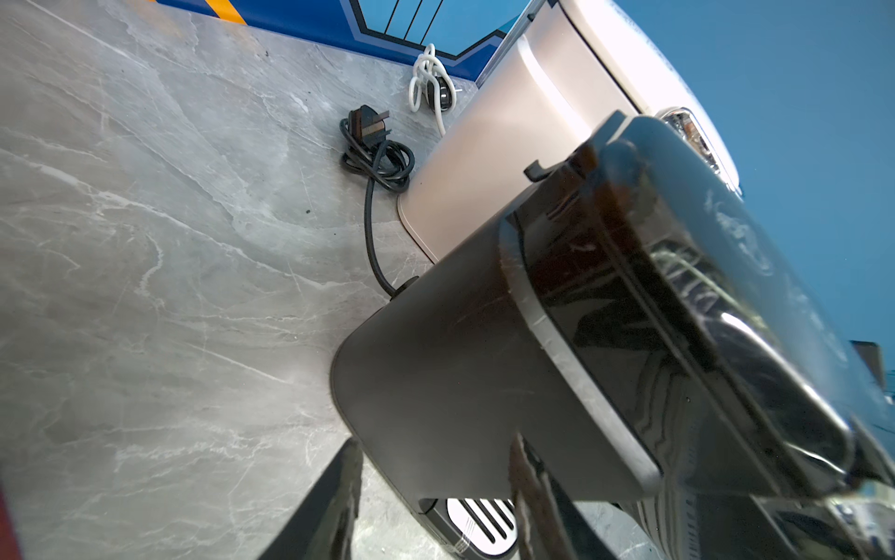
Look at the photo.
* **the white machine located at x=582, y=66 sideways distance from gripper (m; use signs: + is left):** -0.10
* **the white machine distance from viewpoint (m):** 0.21
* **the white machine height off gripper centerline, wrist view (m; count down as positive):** -0.11
